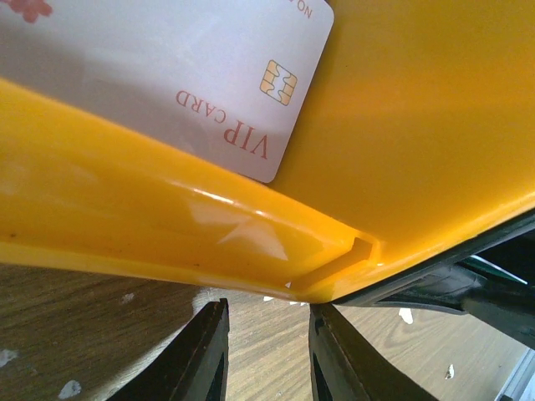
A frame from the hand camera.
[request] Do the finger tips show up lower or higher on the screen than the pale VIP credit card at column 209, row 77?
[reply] lower
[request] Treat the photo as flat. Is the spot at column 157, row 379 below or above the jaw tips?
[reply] below
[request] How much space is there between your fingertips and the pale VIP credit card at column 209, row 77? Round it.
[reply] 3 in
